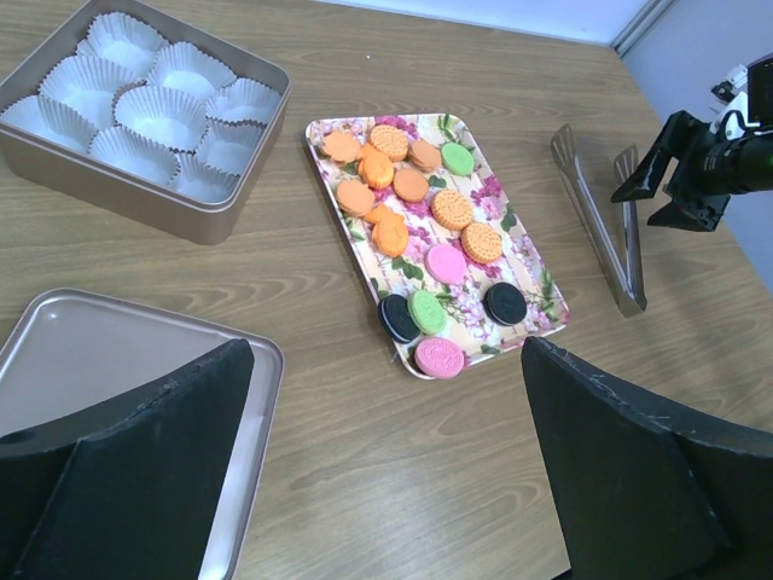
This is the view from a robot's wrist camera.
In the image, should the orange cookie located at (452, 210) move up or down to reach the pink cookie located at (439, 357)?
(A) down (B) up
(A) down

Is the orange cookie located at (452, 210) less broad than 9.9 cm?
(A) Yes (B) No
(A) Yes

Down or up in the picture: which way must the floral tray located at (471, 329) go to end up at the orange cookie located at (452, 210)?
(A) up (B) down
(A) up

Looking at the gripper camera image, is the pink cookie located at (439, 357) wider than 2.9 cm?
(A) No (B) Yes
(B) Yes

